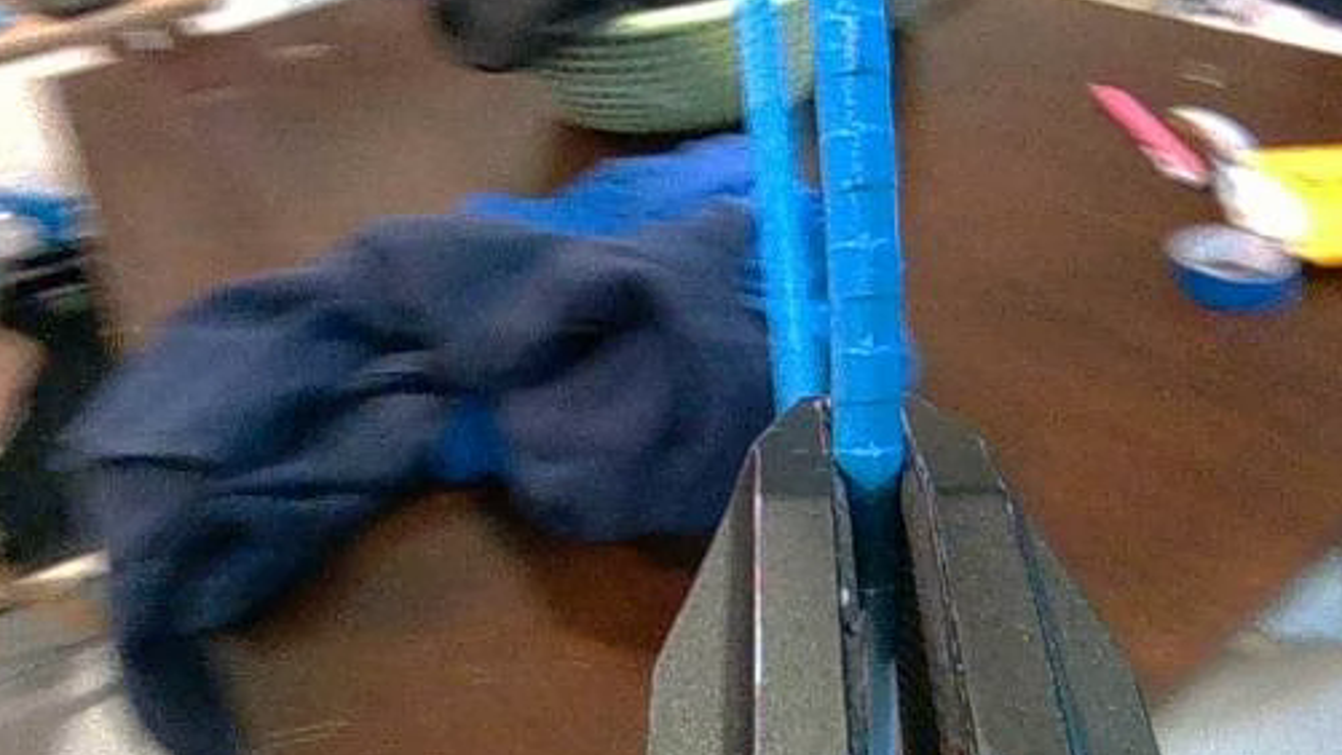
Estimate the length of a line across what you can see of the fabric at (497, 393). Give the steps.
Physical size ≈ 23.5 cm
Edge pixels: (113, 581), (743, 273)
Size in pixels = √((743 - 113)² + (581 - 273)²) = 701 px
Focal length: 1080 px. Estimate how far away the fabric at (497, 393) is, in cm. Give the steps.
Depth = focal length · physical size / size in pixels = 1080 · 23.5 / 701 = 36.2 cm
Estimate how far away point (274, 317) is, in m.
0.424
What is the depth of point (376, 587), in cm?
35.3
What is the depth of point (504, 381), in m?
0.378
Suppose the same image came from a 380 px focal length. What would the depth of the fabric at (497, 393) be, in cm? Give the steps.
Depth = focal length · physical size / size in pixels = 380 · 23.5 / 701 = 12.7 cm
